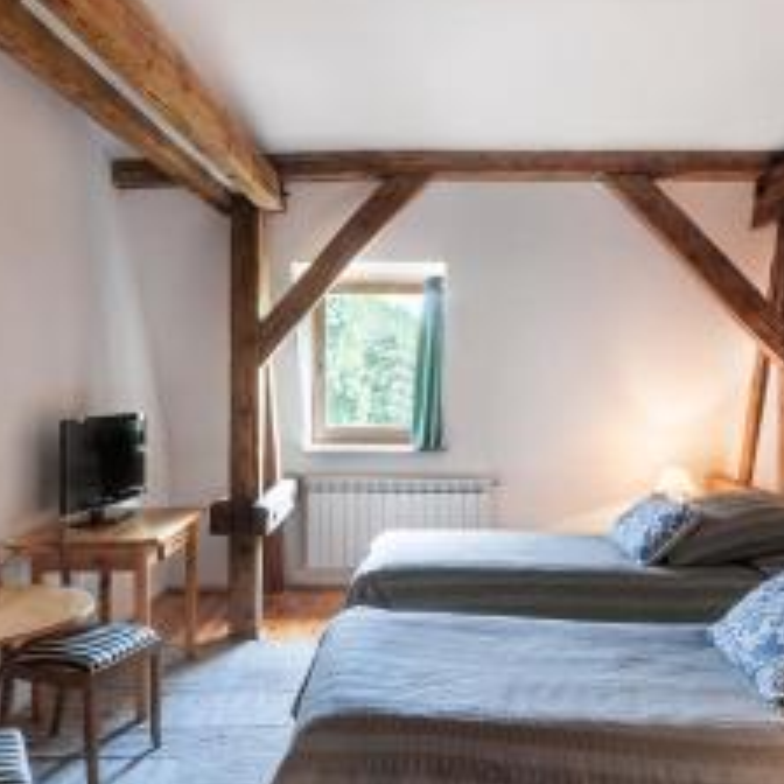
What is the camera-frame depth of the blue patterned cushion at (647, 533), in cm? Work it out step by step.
Edges: (684, 498), (633, 560)
True span across the view ≈ 30.6 cm
Span in the image = sqrt((684 - 633)^2 + (560 - 498)^2) = 80 px
Focal length ≈ 920 px
Depth = focal length * true span / span in the image = 920 * 30.6 / 80 = 351.9 cm
